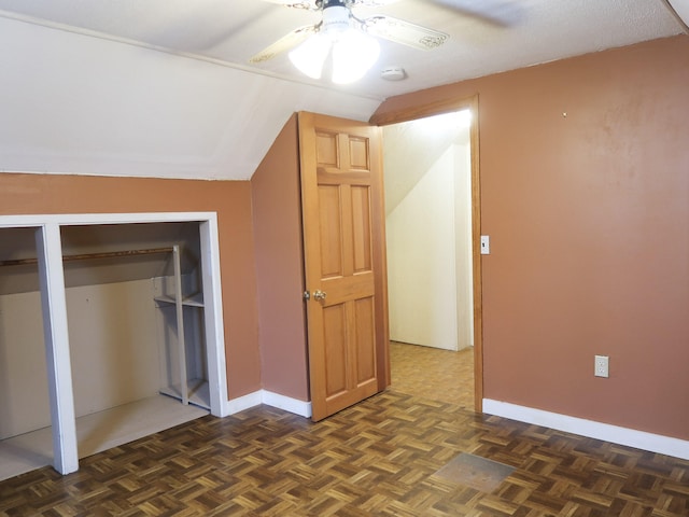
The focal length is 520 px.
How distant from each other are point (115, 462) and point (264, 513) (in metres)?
1.06

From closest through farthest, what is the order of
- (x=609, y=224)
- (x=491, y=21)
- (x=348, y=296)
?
(x=491, y=21) → (x=609, y=224) → (x=348, y=296)

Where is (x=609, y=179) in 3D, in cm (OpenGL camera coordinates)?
(139, 42, -272)

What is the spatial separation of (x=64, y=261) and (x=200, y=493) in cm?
174

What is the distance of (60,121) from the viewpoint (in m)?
2.46

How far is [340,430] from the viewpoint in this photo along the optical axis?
3.15m

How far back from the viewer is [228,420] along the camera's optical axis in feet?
11.2

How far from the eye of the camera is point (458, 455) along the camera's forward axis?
276 centimetres

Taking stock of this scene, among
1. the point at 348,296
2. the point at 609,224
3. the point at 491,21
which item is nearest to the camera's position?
the point at 491,21

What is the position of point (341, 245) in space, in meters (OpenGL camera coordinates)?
(-0.02, 0.09, -3.43)

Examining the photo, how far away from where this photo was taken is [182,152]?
3055 millimetres

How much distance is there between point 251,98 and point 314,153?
507 mm

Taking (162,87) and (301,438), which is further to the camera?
(301,438)

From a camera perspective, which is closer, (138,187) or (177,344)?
(138,187)

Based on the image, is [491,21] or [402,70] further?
[402,70]

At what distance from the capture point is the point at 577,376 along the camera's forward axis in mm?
2900

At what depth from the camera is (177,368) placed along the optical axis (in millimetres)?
4023

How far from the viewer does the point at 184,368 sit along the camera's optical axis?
3.69 m

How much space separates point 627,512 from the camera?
2180 millimetres

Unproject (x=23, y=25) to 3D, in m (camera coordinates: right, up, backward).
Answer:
(-1.24, 0.90, -1.99)

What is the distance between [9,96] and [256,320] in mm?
1988

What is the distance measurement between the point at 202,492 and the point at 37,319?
1.65m

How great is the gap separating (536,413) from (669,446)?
0.68 m
